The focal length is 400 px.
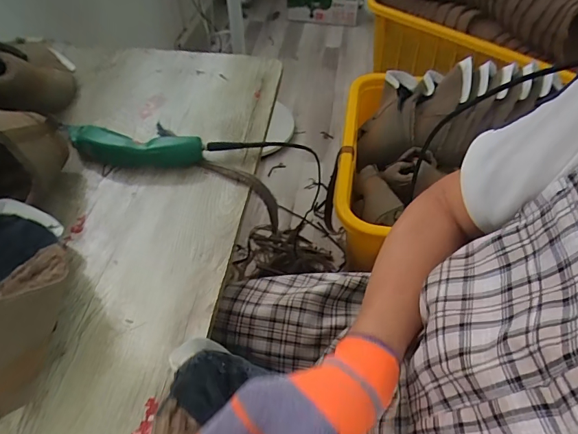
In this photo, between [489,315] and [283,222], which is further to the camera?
[283,222]

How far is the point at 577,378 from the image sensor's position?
0.553 ft

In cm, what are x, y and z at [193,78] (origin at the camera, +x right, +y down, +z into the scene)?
(-18.4, -26.8, 77.5)

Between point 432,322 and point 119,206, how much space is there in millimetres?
464

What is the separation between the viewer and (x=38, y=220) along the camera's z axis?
0.502 metres

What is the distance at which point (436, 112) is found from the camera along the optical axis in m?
0.919

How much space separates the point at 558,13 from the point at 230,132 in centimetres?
92.9

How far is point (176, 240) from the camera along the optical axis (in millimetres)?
532

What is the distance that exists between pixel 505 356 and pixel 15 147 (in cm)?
56.9

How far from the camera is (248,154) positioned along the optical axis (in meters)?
0.619

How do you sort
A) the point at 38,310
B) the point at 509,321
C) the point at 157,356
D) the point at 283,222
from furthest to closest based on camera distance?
the point at 283,222 > the point at 157,356 > the point at 38,310 > the point at 509,321

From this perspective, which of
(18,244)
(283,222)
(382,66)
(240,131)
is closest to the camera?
(18,244)

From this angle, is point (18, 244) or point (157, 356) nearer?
point (157, 356)

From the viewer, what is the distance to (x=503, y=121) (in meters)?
0.931

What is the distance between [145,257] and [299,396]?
0.332m

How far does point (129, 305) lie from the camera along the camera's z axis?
46.6cm

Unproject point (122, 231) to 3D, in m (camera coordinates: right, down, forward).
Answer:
(-0.224, 0.019, 0.539)

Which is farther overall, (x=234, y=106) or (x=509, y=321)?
(x=234, y=106)

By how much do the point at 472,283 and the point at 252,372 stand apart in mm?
268

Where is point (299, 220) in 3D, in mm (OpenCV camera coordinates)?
(33, 9, 1222)

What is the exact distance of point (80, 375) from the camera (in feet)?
1.355

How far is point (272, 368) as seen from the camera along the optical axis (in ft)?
1.608

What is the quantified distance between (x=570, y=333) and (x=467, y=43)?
44.57 inches
